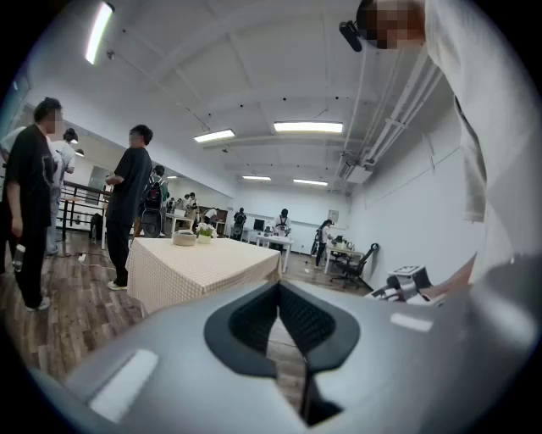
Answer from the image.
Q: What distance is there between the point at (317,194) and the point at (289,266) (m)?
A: around 3.60m
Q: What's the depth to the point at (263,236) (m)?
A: around 3.04m
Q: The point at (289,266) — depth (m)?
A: around 3.42m
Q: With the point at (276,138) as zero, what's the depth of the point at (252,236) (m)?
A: around 2.63m
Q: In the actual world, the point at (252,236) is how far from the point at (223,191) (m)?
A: around 2.54m
